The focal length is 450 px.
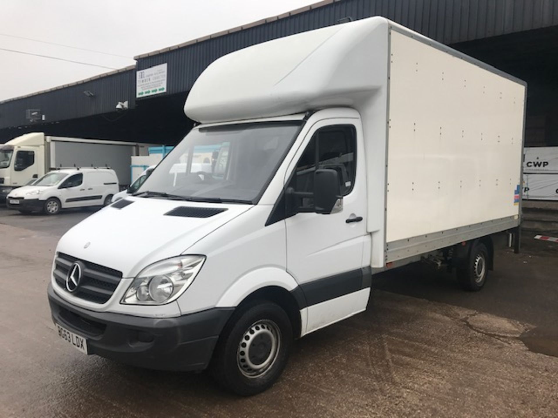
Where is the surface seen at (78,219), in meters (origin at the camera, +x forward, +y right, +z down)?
(16.50, -7.37, 0.38)

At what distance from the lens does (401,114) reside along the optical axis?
4520 mm

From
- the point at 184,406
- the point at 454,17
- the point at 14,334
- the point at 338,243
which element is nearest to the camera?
the point at 184,406

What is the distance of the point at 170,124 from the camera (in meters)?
27.8

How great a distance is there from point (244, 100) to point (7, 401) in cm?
316

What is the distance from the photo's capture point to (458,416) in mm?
3314

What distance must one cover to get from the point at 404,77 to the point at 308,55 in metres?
1.16

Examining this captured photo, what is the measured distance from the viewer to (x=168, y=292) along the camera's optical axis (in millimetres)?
3043

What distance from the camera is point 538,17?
8547mm

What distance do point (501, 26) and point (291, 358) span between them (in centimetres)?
812

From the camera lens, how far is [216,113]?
14.6 ft

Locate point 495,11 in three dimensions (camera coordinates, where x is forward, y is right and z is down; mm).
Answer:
(8961, 4308, -3937)

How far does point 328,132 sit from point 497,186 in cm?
368

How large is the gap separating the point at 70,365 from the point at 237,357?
1787 mm

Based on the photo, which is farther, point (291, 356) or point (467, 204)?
point (467, 204)

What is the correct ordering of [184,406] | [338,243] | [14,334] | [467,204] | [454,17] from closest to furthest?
[184,406]
[338,243]
[14,334]
[467,204]
[454,17]

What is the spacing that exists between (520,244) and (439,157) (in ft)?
23.0

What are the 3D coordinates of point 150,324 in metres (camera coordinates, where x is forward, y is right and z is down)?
(2.99, -0.86, 0.77)

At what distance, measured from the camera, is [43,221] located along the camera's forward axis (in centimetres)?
1571

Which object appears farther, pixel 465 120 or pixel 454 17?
pixel 454 17

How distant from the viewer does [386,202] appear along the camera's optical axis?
4383 millimetres

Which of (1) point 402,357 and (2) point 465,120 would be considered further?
(2) point 465,120

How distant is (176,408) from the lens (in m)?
3.39
